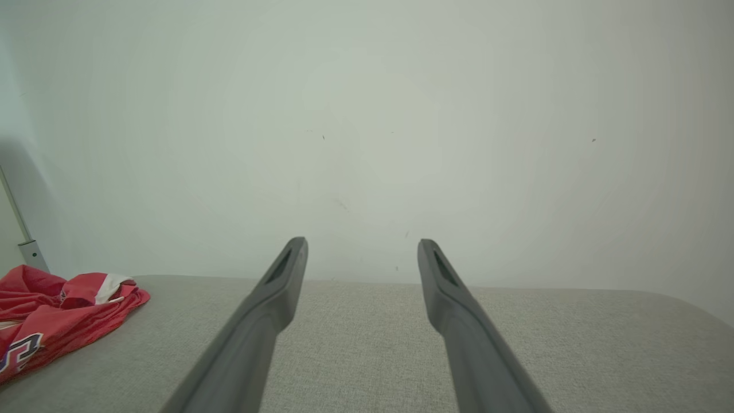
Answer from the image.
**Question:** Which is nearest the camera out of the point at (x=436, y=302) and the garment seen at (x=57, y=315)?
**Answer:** the point at (x=436, y=302)

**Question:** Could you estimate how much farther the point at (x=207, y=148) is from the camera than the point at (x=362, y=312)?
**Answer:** 36.2 centimeters

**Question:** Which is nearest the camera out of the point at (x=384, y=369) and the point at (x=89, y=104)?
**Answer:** the point at (x=384, y=369)

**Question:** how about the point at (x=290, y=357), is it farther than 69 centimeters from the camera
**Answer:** nope

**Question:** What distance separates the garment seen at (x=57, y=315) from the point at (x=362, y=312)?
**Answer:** 37.8 centimeters

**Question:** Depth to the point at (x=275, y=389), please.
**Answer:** 26.0 centimeters

